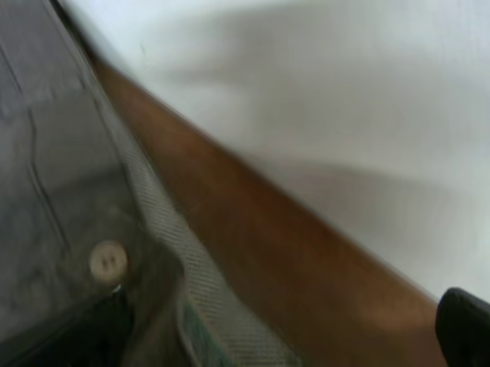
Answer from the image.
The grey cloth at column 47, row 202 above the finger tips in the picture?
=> yes
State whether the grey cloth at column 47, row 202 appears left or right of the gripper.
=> left
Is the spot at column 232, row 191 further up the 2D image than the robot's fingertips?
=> yes
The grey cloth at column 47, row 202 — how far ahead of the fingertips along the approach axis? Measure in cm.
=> approx. 7.3 centimetres
